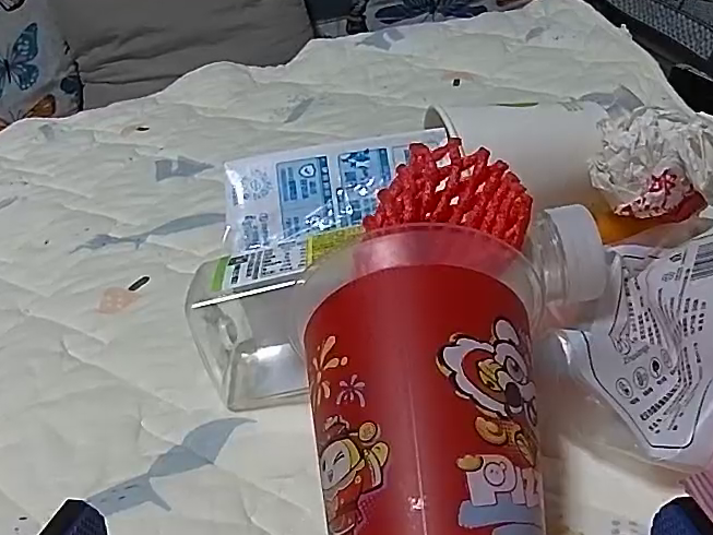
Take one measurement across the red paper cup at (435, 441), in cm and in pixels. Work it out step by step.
True span ≈ 6.3 cm
Endpoints: (316, 445), (537, 439)
Apparent span = √((537 − 316)² + (445 − 439)²) = 221 px
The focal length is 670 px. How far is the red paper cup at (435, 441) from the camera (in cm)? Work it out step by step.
Depth = focal length × true span ÷ apparent span = 670 × 6.3 ÷ 221 = 19.1 cm
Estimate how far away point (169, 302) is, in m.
0.342
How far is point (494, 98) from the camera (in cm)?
50.2
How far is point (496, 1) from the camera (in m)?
1.470
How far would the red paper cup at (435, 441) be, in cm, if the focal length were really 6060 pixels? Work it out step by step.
Depth = focal length × true span ÷ apparent span = 6060 × 6.3 ÷ 221 = 172.8 cm
